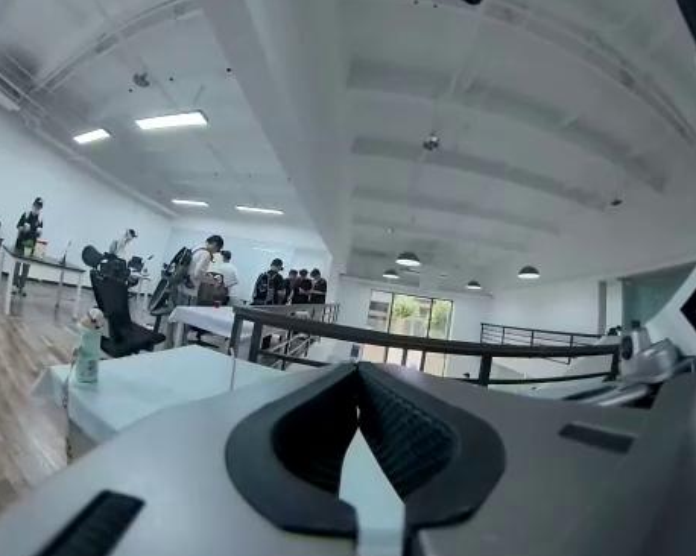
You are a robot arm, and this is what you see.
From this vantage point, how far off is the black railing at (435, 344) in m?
1.26
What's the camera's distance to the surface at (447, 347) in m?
1.24
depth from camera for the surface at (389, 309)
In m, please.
6.39
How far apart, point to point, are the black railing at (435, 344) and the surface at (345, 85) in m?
2.69
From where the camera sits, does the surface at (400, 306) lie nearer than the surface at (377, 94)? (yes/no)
No
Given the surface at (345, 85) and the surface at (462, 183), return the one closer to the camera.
surface at (345, 85)
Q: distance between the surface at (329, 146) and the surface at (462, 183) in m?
2.76
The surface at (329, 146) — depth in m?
2.25
